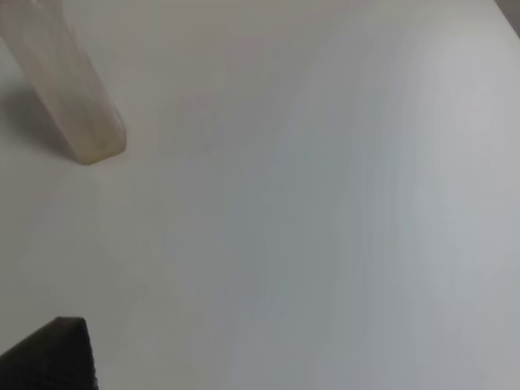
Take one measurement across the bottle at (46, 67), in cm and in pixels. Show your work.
True size ≈ 4.1 cm
Edge pixels: (27, 77), (82, 51)
Size in pixels = √((82 − 27)² + (77 − 51)²) = 61 px
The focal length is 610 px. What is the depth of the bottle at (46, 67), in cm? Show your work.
Distance from the camera = focal length × true size / size in pixels = 610 × 4.1 / 61 = 41.0 cm
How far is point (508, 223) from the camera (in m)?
0.412
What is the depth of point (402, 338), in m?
0.366
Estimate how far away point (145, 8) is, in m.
0.612
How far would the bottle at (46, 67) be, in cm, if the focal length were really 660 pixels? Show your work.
Distance from the camera = focal length × true size / size in pixels = 660 × 4.1 / 61 = 44.4 cm
